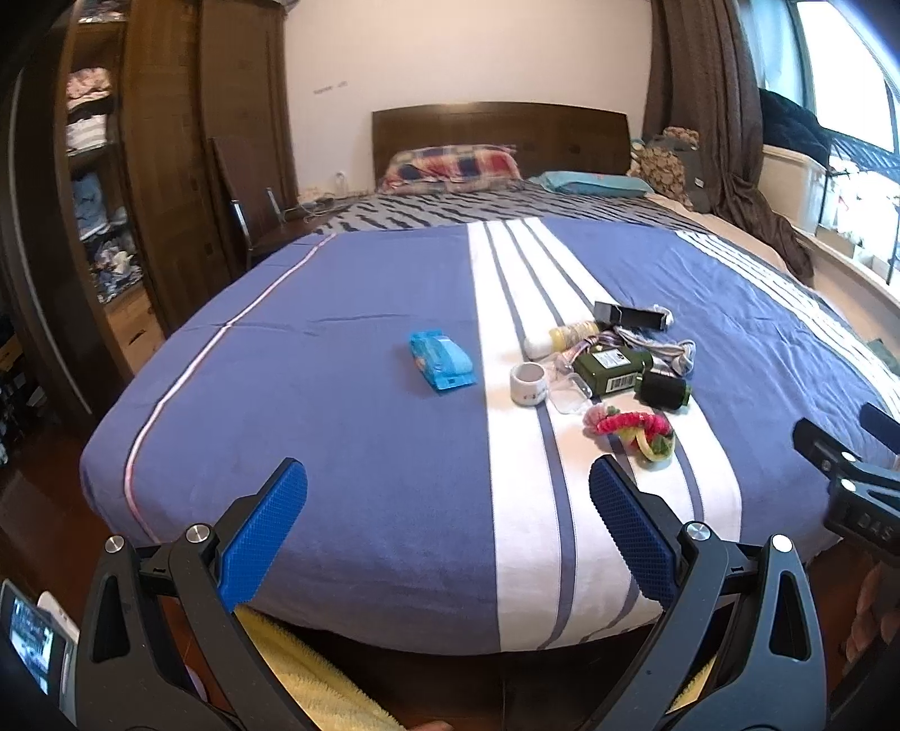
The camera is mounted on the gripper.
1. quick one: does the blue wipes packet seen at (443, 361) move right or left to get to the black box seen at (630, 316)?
Right
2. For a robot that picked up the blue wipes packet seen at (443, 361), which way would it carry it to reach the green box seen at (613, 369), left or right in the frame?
Right
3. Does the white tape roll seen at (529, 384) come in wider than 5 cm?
No
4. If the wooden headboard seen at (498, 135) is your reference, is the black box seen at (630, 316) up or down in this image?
Down
